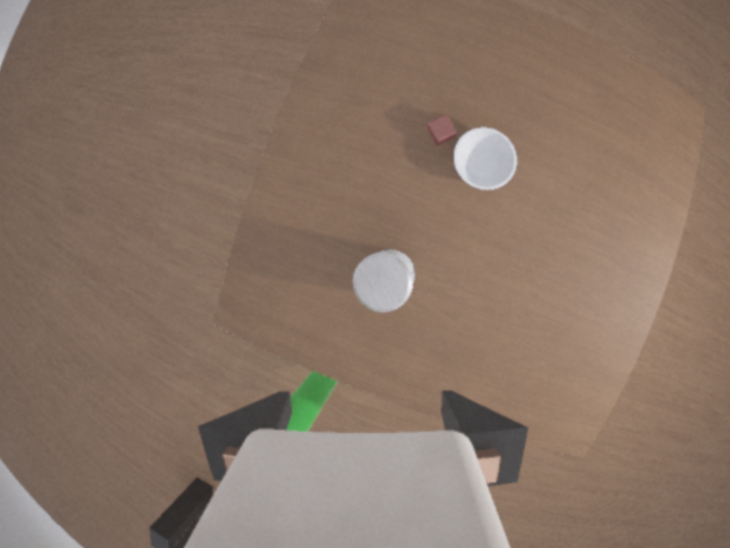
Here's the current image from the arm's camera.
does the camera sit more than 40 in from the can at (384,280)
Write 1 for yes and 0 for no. 0
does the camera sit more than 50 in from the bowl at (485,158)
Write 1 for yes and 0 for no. 0
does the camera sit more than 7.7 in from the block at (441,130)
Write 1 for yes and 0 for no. 1
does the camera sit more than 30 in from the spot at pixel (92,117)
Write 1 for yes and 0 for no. 1
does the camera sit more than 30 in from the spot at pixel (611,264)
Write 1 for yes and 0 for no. 0
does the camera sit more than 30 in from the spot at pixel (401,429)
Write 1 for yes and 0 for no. 1
